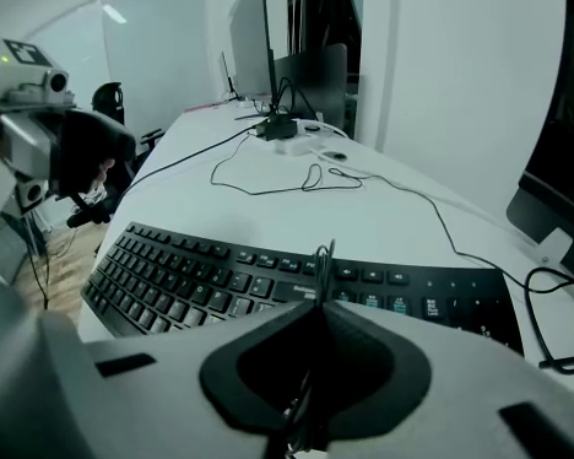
the keys located at (209,268) ↔ the surface at (176,100) distance ... 2.583 meters.
camera-to-keys located at (209,268) distance ... 0.175 meters.
the surface at (418,104) depth (from camera) ... 0.299 meters.
the surface at (166,232) z distance from camera ... 0.218 meters.
